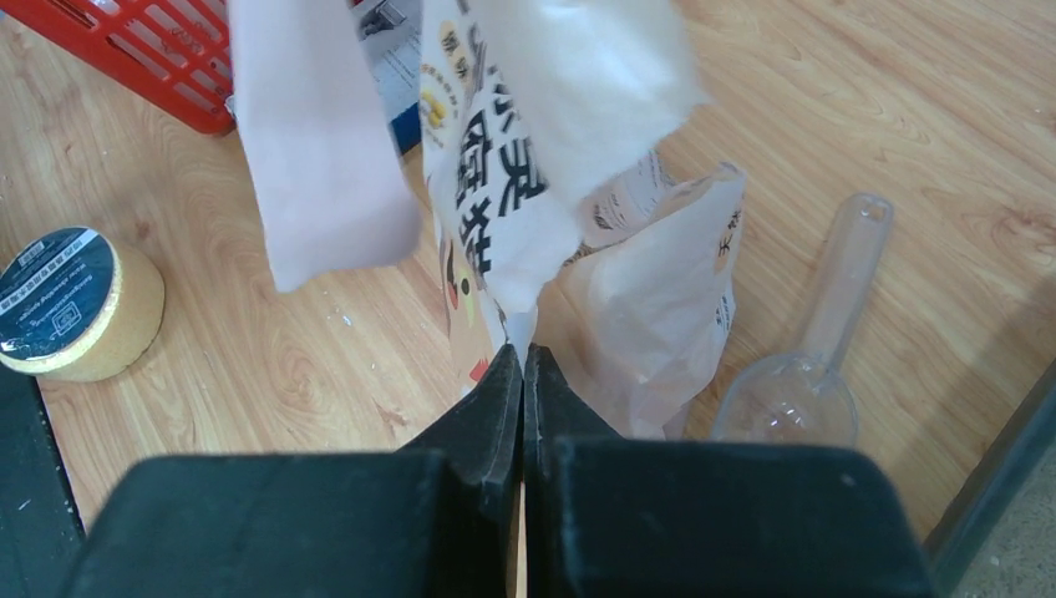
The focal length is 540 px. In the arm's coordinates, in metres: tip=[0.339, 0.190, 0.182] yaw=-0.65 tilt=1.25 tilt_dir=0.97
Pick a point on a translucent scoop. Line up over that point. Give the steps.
Translucent scoop: at (790, 399)
Going straight down, the gripper lands at: (558, 434)
Offset right in the image ≈ 0.121 m
Offset up in the image ≈ 0.013 m
Image right, in the arm's axes = (cos(yaw), sin(yaw)) = (cos(-0.65), sin(-0.65)) = (0.796, -0.605)
Image up, in the arm's axes = (-sin(yaw), cos(yaw)) = (0.605, 0.796)
Move = offset right × image right + offset up × image up = 0.121 × (0.796, -0.605) + 0.013 × (0.605, 0.796) = (0.104, -0.063) m
Goal = tip + move = (0.339, 0.190) + (0.104, -0.063) = (0.443, 0.127) m
Distance to move = √(0.104² + (-0.063)²) = 0.122 m
Already lined up (within 0.02 m)? 0.122 ≥ 0.02, so no
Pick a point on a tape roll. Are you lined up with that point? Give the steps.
Tape roll: at (82, 287)
Going straight down, the gripper lands at: (558, 434)
Offset right in the image ≈ -0.312 m
Offset up in the image ≈ 0.096 m
Image right, in the arm's axes = (cos(yaw), sin(yaw)) = (cos(-0.65), sin(-0.65)) = (0.796, -0.605)
Image up, in the arm's axes = (-sin(yaw), cos(yaw)) = (0.605, 0.796)
Move = offset right × image right + offset up × image up = -0.312 × (0.796, -0.605) + 0.096 × (0.605, 0.796) = (-0.190, 0.265) m
Goal = tip + move = (0.339, 0.190) + (-0.190, 0.265) = (0.149, 0.455) m
Distance to move = √((-0.190)² + 0.265²) = 0.326 m
Lined up (within 0.02 m)? 0.326 ≥ 0.02, so no
